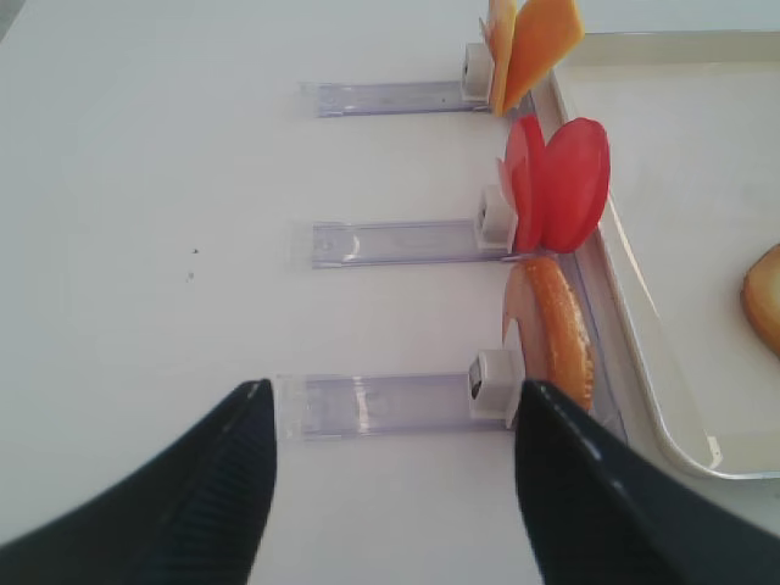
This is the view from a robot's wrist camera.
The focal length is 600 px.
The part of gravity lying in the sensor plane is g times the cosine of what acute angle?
About 56 degrees

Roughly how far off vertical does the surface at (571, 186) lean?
About 27 degrees

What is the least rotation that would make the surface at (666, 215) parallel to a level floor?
About 1 degree

